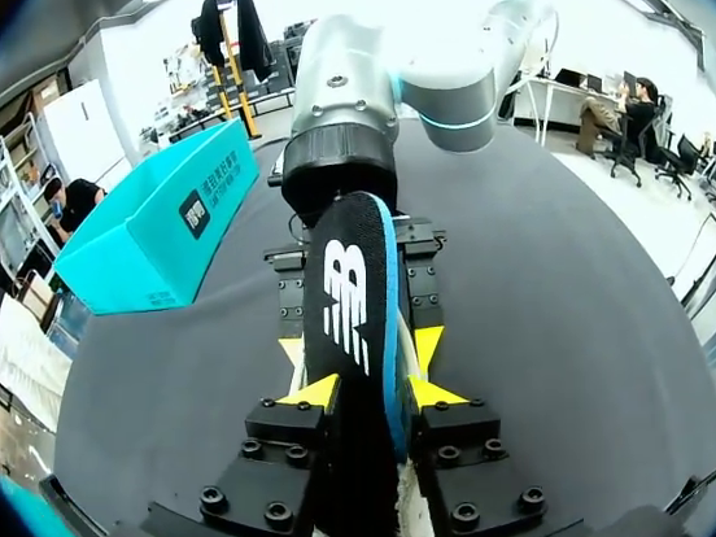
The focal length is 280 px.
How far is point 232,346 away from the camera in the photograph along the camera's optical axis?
256 millimetres

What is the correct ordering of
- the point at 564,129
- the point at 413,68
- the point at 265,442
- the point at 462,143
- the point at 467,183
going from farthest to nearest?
the point at 564,129 > the point at 467,183 > the point at 462,143 > the point at 413,68 > the point at 265,442

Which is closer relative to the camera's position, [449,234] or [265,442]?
[265,442]

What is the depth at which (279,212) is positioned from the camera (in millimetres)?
419

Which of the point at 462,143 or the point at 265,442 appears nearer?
the point at 265,442

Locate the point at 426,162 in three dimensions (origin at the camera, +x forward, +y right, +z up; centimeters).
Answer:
(46.6, 12.3, 19.5)

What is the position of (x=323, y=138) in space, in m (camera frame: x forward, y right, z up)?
(0.134, -0.019, 0.069)

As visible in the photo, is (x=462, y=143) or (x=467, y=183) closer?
(x=462, y=143)

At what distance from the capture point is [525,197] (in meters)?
0.355

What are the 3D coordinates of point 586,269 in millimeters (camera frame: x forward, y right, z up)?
(245, 273, 0)

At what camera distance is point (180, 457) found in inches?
6.85

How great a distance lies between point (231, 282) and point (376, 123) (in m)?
0.255

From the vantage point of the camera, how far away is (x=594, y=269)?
9.54 inches

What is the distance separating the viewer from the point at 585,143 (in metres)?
1.989

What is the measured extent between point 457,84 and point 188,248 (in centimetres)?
36.3

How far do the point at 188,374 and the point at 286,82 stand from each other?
2.519 metres

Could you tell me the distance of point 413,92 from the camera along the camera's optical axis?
0.752 ft

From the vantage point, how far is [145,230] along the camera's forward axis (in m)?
0.236

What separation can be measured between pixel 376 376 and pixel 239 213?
0.427 metres

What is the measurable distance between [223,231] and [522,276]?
42.4 centimetres

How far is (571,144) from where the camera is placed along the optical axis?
2.248 metres

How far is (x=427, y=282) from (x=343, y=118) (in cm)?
13.6

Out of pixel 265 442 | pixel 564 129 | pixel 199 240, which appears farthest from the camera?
pixel 564 129
